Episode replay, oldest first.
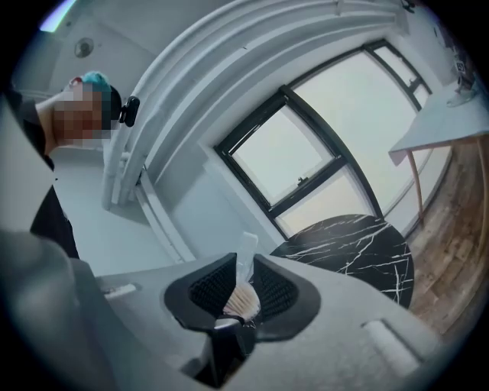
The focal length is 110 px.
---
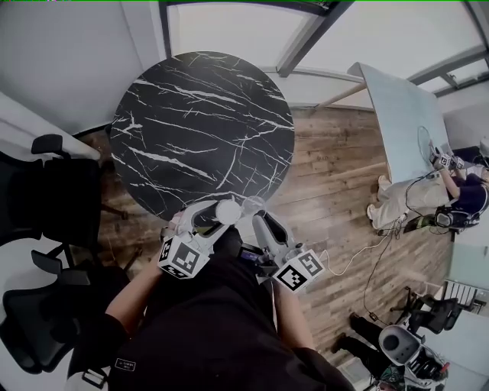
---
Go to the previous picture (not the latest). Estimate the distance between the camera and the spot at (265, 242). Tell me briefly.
Approximately 0.835 m.
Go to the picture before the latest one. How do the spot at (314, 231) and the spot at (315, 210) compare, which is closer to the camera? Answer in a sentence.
Pretty sure it's the spot at (314, 231).
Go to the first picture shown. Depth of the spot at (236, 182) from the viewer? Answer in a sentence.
It's roughly 0.999 m from the lens.
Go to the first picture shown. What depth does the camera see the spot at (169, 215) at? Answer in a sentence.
It's roughly 1.118 m from the lens.
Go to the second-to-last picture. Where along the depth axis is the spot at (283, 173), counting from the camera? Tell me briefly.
Roughly 1.074 m from the viewpoint.
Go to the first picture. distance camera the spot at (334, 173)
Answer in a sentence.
I'd estimate 0.881 m.
